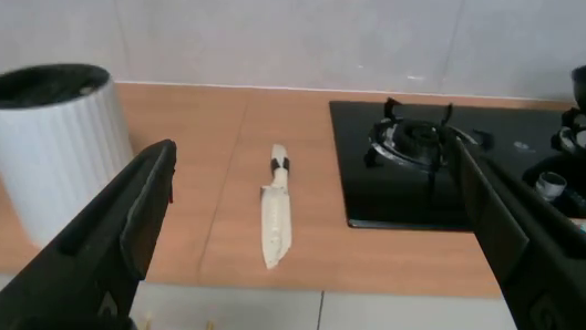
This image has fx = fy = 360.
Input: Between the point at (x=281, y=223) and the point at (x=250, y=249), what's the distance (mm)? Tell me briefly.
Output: ~58 millimetres
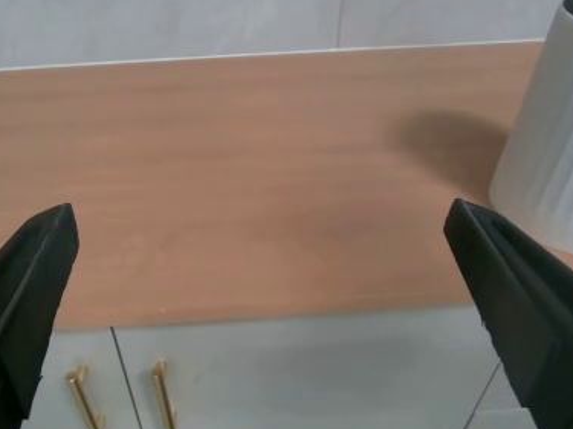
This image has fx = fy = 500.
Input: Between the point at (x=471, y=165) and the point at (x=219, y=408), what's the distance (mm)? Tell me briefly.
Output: ~409 millimetres
